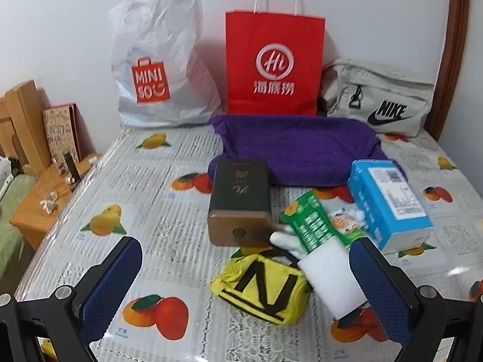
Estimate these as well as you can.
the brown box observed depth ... 309 mm
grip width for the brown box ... 77 mm
